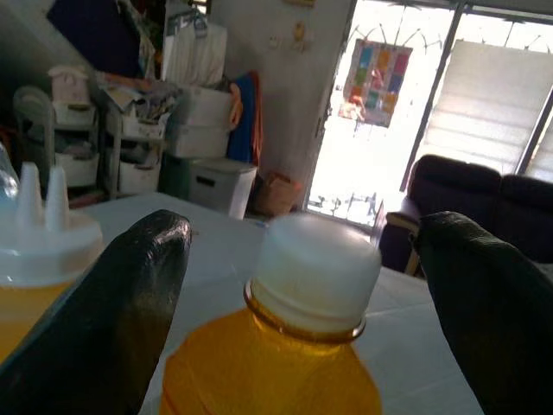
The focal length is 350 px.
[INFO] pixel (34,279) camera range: 10.9 cm
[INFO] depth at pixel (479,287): 7.3 cm
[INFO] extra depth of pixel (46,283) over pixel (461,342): 3.2 cm
